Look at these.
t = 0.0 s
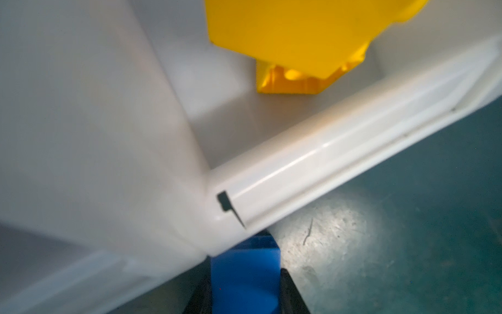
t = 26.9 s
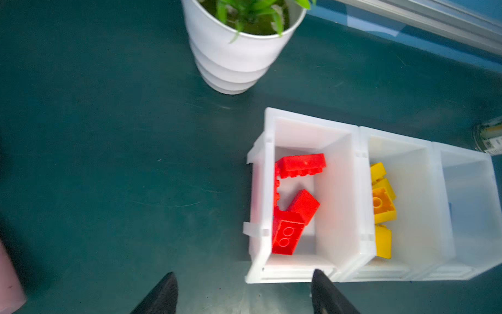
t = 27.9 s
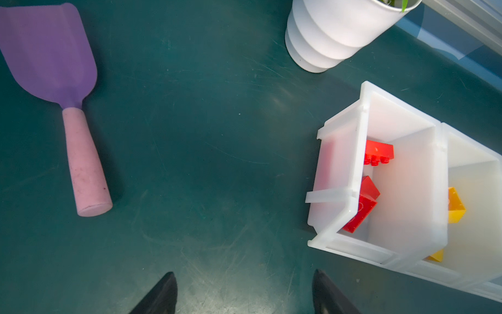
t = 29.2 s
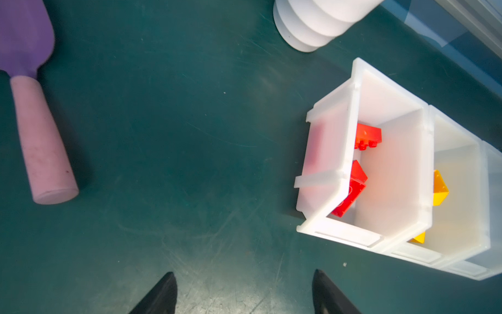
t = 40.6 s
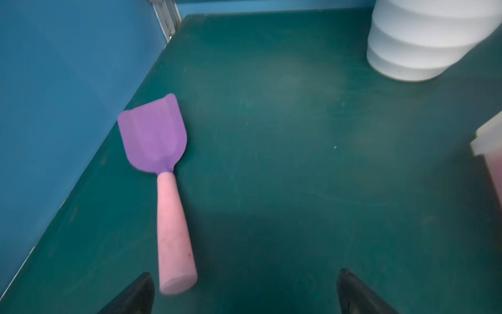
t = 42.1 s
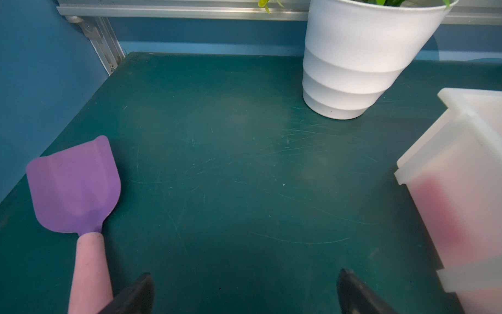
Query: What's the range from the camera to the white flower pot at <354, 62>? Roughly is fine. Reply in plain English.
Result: Somewhere near 20 cm.
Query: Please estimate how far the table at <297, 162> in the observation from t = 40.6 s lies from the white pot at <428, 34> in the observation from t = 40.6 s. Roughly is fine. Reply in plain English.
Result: Straight line: 16 cm.
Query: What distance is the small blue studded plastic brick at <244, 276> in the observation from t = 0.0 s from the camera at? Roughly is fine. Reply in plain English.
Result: Looks like 8 cm.
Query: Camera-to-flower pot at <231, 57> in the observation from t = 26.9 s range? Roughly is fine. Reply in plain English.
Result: Roughly 20 cm from the viewpoint.
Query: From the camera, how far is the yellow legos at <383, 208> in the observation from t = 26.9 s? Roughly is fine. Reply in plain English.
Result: It's about 24 cm away.
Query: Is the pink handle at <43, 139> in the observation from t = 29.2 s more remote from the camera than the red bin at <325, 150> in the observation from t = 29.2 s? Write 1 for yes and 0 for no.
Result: 0
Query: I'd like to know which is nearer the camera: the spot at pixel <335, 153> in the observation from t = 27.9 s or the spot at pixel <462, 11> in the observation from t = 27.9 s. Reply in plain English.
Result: The spot at pixel <335, 153> in the observation from t = 27.9 s is closer to the camera.
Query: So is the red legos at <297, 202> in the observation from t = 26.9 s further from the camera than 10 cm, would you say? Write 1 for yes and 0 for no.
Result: 1
